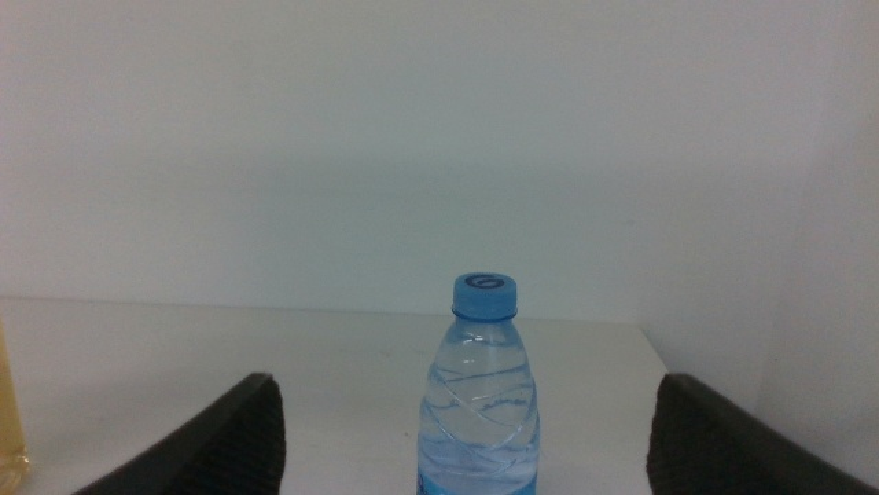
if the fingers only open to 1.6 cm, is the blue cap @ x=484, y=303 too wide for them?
yes
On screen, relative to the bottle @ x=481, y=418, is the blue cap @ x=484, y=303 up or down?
up
